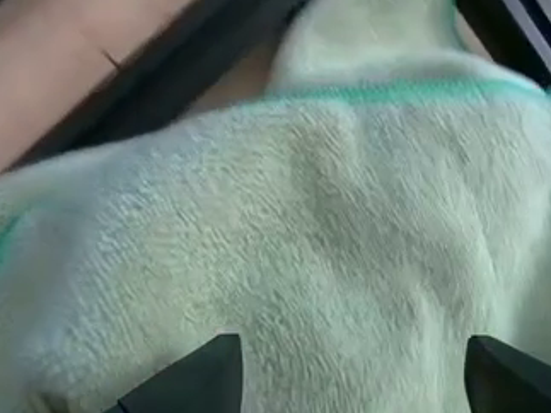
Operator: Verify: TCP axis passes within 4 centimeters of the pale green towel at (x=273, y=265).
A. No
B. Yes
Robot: B.
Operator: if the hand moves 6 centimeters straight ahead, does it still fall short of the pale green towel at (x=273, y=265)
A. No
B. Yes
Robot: A.
